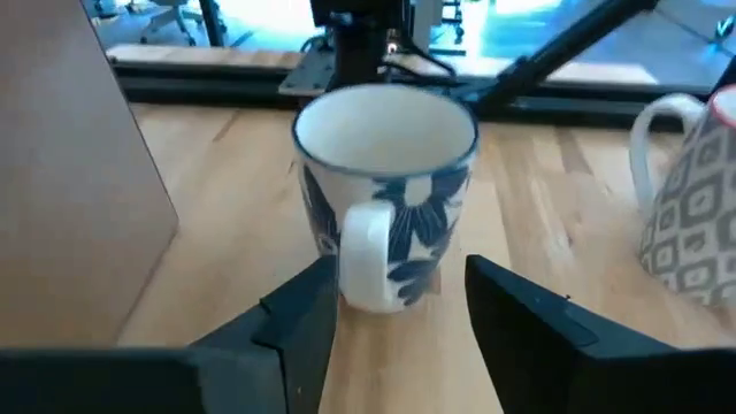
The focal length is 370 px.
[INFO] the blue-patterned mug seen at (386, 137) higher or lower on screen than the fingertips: Higher.
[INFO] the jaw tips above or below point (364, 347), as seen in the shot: Above.
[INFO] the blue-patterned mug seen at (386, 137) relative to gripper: 0.2 centimetres to the left / 2.3 centimetres up / 11.2 centimetres forward.
